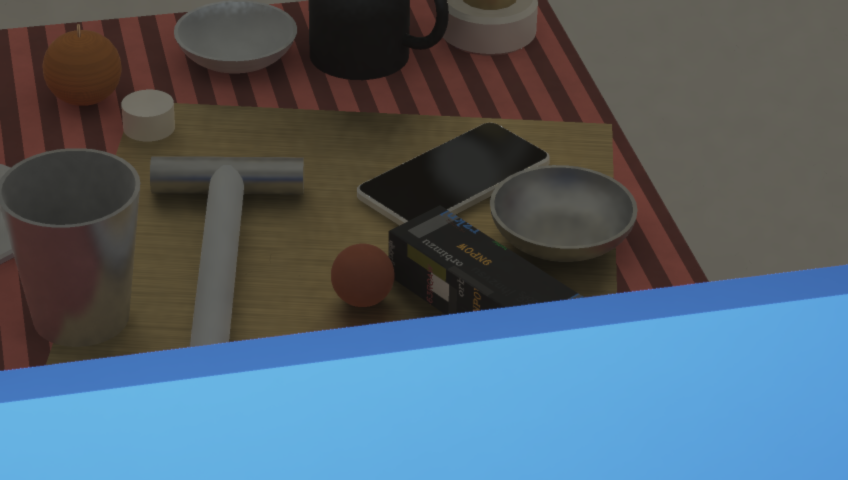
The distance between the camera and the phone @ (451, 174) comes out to 1.50 meters.
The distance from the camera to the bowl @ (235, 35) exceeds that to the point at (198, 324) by 0.34 meters.
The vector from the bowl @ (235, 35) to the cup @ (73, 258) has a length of 0.43 meters.
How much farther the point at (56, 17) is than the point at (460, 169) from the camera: 1.95 meters.
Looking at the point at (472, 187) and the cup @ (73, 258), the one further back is the point at (472, 187).
